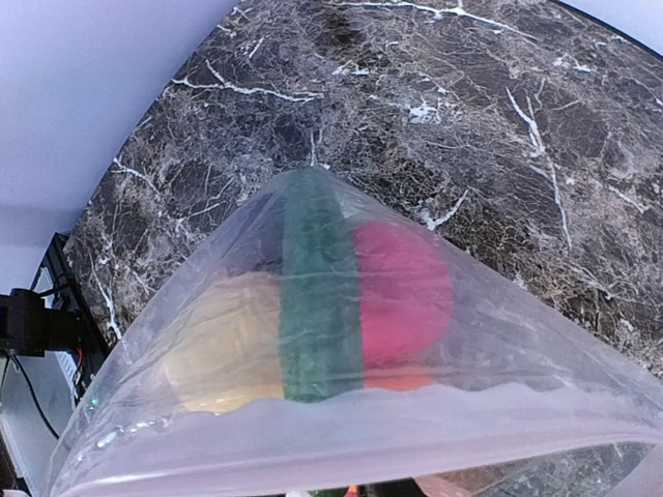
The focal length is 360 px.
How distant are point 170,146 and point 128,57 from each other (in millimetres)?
185

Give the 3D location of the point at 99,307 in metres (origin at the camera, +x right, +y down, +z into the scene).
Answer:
(-0.321, 0.083, 0.440)

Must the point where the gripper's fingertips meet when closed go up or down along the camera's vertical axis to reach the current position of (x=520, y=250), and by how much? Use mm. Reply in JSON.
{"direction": "up", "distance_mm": 51}

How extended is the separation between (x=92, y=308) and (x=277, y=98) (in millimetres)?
394

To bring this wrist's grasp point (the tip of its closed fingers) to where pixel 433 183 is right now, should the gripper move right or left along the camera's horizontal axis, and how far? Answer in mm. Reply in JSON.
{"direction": "right", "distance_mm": 101}

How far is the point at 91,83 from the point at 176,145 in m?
0.196

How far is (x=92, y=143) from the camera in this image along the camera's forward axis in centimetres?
49.0

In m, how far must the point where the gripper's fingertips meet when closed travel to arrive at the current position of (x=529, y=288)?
0.239

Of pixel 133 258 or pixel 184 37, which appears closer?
pixel 133 258

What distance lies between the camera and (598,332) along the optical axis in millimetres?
228

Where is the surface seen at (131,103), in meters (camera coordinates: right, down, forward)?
(-0.318, -0.243, 0.498)

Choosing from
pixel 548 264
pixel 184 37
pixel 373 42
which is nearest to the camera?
pixel 548 264

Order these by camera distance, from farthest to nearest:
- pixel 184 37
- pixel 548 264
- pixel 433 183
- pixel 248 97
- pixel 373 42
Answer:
pixel 184 37 → pixel 248 97 → pixel 373 42 → pixel 433 183 → pixel 548 264

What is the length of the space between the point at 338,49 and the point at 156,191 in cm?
29.8

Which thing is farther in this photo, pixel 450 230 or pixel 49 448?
pixel 49 448

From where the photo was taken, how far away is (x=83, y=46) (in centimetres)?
38.4

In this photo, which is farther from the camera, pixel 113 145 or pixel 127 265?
pixel 113 145

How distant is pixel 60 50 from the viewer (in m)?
0.362

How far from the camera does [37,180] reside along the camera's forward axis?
0.449m

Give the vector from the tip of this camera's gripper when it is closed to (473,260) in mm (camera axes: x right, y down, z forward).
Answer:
(128, -42, 187)

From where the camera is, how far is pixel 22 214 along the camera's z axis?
458 mm

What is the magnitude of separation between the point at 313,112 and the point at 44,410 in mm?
666

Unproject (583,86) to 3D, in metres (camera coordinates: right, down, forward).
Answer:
(0.268, -0.167, 0.269)

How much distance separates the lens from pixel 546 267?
0.842 ft

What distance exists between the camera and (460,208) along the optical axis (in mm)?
295

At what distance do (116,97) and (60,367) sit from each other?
450 mm

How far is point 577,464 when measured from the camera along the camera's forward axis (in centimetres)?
20.6
